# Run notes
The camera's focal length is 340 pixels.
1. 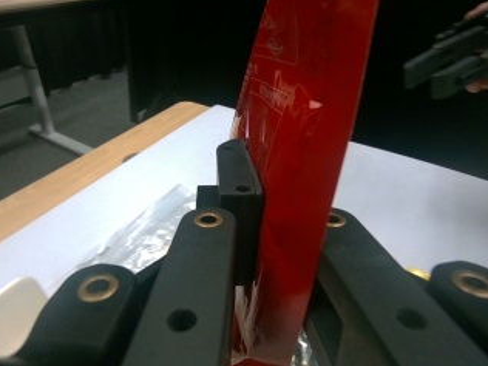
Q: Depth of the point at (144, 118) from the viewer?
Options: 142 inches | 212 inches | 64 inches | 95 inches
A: 64 inches
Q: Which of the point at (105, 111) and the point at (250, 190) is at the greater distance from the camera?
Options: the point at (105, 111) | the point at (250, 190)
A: the point at (105, 111)
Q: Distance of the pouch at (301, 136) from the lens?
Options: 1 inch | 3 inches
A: 3 inches
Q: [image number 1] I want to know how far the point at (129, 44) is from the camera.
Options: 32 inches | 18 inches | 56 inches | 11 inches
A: 56 inches
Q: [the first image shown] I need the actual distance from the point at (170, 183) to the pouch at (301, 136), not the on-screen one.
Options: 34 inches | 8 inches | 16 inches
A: 16 inches
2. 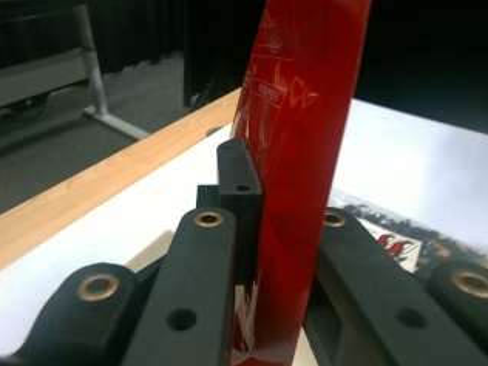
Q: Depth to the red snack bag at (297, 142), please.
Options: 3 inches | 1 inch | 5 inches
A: 3 inches
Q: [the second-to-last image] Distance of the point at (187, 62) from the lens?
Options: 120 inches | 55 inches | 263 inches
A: 55 inches
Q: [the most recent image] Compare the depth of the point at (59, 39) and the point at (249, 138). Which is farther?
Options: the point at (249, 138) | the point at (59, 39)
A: the point at (59, 39)
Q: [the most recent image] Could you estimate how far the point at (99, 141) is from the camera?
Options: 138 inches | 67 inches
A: 67 inches
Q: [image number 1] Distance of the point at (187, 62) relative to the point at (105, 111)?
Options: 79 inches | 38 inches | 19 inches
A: 38 inches
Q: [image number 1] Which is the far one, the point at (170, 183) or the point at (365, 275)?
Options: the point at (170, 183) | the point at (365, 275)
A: the point at (170, 183)
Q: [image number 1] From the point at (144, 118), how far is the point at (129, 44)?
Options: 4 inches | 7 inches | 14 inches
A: 14 inches
